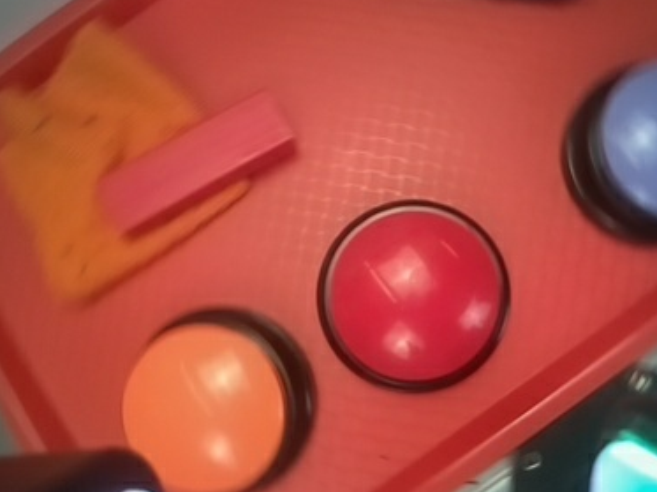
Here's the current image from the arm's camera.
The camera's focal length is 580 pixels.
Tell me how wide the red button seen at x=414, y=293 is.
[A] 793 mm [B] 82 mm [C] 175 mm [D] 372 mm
[B] 82 mm
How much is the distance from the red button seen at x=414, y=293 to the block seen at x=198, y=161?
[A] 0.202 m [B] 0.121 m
[B] 0.121 m
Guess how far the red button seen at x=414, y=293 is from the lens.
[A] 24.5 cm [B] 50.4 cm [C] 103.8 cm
[A] 24.5 cm
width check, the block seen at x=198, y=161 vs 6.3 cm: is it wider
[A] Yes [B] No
[B] No
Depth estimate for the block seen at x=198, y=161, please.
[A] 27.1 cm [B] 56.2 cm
[A] 27.1 cm
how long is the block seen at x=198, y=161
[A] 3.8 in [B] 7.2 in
[A] 3.8 in
